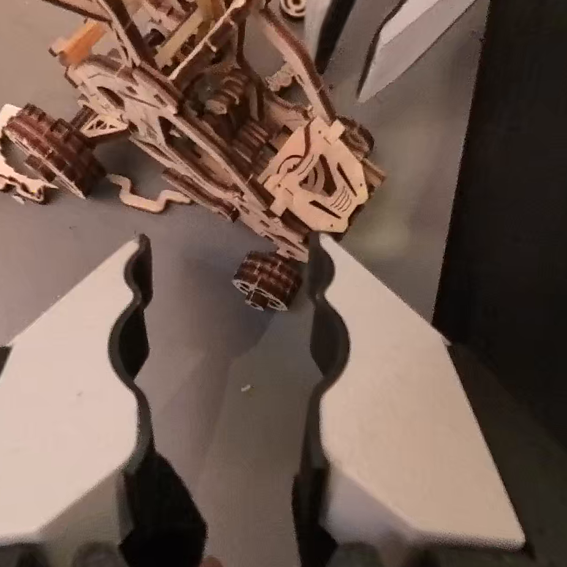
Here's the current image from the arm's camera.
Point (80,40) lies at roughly 0.13 metres from the camera.
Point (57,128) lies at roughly 0.16 metres from the camera.
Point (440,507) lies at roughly 0.07 metres from the camera.
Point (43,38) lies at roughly 0.18 metres from the camera.
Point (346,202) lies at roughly 0.15 metres from the camera.
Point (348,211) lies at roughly 0.15 metres from the camera.
